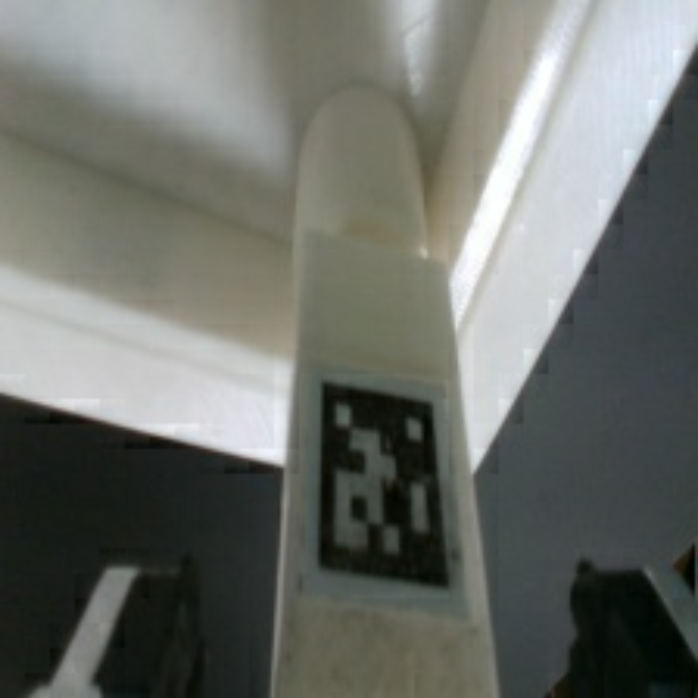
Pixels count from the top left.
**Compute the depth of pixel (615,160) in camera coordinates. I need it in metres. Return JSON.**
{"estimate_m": 0.101}

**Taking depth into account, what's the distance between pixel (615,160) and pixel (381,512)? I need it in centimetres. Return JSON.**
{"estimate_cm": 6.5}

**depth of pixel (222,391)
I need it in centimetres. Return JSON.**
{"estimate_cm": 12.9}

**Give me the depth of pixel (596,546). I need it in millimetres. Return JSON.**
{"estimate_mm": 228}

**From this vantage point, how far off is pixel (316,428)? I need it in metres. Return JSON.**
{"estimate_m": 0.081}

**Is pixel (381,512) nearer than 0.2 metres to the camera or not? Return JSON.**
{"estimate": true}

